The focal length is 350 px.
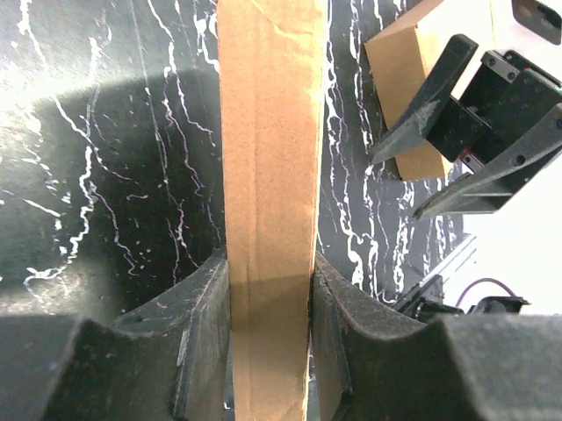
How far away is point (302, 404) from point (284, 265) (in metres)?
0.067

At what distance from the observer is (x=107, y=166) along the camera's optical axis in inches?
8.15

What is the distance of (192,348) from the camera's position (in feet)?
0.243

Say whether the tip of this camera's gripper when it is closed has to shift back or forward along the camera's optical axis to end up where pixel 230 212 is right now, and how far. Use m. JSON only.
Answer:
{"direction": "back", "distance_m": 0.034}

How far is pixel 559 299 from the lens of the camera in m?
0.648

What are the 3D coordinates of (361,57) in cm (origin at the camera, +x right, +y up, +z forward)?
(9.8, 17.5, 38.5)

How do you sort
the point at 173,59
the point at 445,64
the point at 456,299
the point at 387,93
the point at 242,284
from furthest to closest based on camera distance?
the point at 456,299, the point at 387,93, the point at 445,64, the point at 173,59, the point at 242,284

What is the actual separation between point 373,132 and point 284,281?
338 millimetres

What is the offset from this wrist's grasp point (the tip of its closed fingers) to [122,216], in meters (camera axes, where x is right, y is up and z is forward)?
(-0.094, 0.017, 0.066)

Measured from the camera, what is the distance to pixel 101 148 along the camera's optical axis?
0.204m

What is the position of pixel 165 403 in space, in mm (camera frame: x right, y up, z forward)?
(-20, -36, 64)

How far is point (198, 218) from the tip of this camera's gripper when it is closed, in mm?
119

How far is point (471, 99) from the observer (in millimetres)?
300

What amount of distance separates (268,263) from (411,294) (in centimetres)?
47.1

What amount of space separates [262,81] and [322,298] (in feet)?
0.215

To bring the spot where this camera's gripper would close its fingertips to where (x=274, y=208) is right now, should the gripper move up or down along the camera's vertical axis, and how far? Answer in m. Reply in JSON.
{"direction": "up", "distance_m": 0.020}

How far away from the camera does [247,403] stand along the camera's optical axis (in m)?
0.146

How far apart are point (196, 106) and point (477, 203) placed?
0.243 meters

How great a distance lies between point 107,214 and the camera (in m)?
0.209

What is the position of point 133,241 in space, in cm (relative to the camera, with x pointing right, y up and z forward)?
(-9.1, -1.9, 22.1)

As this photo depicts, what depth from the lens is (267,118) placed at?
0.104 metres

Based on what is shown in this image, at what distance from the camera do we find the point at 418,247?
53.3 cm

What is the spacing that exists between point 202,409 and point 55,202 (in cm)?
15.7

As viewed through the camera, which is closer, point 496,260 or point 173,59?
point 173,59

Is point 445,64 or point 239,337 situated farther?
point 445,64

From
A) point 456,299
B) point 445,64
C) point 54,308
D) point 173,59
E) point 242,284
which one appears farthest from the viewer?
point 456,299

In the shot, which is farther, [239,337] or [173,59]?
[173,59]
